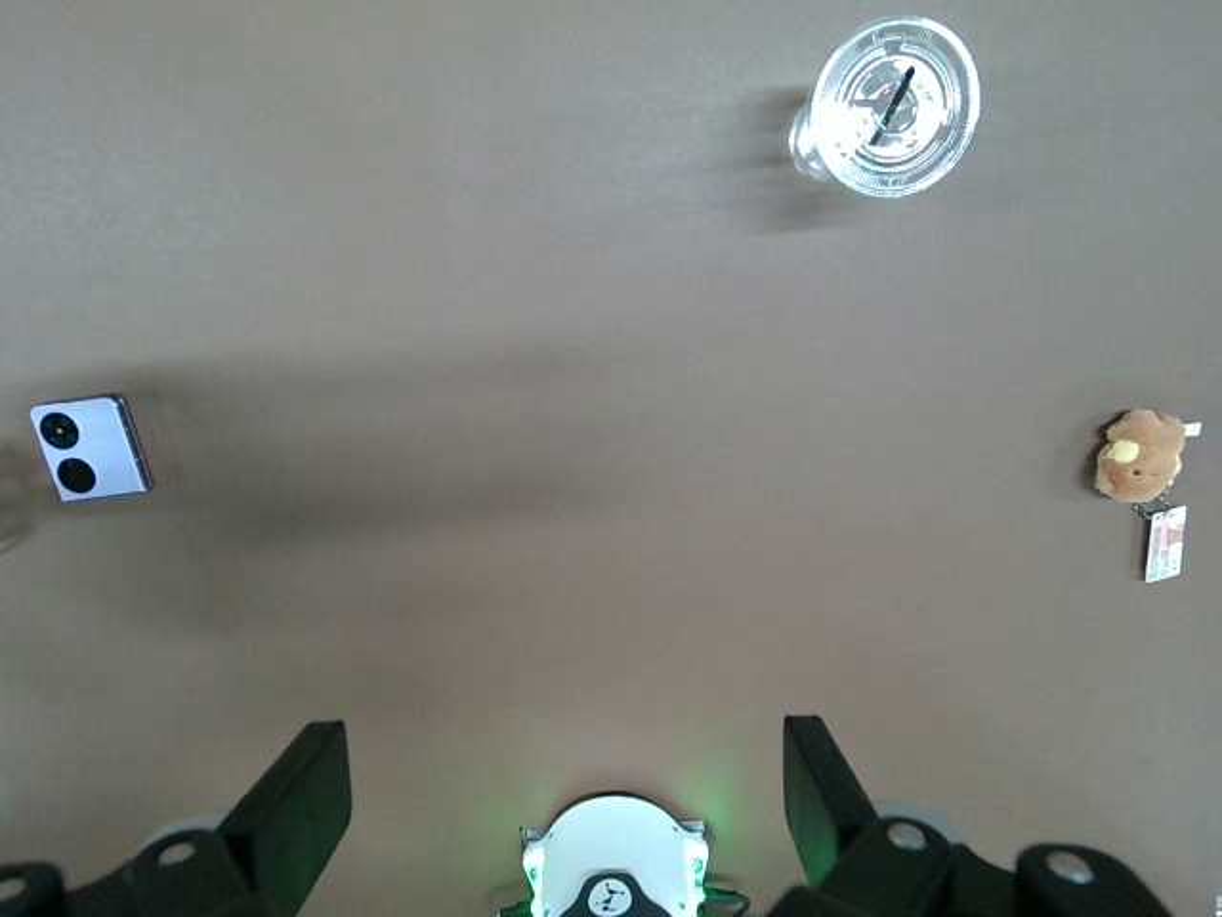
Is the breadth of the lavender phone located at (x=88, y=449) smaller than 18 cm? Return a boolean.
true
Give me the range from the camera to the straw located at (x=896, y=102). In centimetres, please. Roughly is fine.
42 cm
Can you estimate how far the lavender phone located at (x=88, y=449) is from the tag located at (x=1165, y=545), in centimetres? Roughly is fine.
93 cm
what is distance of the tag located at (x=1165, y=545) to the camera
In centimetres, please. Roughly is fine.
65 cm
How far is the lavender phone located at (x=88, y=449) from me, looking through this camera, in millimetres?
611 mm
